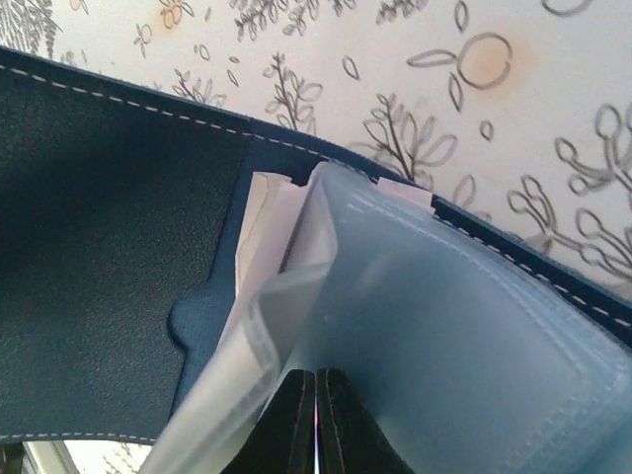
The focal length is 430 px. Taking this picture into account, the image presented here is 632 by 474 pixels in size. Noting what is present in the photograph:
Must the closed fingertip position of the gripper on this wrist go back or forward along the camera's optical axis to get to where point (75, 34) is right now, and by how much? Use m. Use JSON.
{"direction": "forward", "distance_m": 0.068}

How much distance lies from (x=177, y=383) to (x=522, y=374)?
0.090 m

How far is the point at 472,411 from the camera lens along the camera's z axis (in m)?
0.081

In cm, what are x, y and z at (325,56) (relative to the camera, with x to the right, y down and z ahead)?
(0.2, -4.0, 9.3)

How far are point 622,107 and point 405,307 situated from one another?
0.162 feet

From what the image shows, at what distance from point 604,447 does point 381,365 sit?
1.64 inches

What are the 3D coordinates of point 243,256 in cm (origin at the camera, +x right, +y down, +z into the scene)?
(-1.7, 0.5, 10.1)

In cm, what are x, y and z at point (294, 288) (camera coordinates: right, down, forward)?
(-0.5, 1.2, 9.8)

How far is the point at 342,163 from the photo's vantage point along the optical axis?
9.1 cm

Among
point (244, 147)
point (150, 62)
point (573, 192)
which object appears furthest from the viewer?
point (150, 62)

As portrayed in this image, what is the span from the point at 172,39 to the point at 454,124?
0.302ft

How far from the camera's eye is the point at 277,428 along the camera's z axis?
0.065m

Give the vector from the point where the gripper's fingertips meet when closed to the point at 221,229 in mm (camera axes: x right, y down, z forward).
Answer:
(-24, -37, 5)

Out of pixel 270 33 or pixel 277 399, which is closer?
pixel 277 399

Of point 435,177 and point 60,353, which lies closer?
point 435,177

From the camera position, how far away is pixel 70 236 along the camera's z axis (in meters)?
0.091

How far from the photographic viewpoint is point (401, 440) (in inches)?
3.68

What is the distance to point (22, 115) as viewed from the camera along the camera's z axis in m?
0.078

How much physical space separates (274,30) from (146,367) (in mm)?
93

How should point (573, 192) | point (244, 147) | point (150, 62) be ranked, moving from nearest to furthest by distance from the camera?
point (573, 192), point (244, 147), point (150, 62)

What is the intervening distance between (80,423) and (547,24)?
0.142 meters

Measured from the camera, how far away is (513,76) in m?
0.071

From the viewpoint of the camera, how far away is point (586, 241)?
0.067m

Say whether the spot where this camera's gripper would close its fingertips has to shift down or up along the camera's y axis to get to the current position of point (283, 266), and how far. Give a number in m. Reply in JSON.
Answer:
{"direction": "up", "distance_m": 0.028}

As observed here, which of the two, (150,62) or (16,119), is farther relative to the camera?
(150,62)

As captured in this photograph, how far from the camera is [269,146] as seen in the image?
0.304ft

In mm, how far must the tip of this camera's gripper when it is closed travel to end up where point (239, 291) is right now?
31
